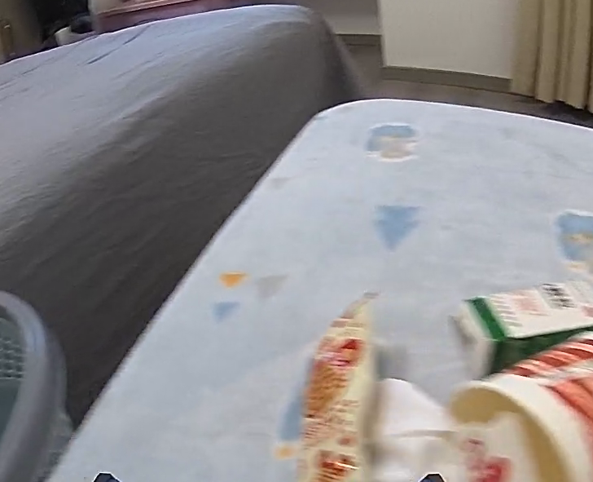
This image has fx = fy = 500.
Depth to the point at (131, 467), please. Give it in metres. 0.216 metres
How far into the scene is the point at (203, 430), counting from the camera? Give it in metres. 0.231 metres
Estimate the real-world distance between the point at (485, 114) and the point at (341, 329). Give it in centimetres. 38.8 centimetres
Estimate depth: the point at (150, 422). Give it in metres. 0.238 metres
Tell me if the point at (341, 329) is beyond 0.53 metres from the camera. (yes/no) no
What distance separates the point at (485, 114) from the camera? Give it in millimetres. 520 millimetres
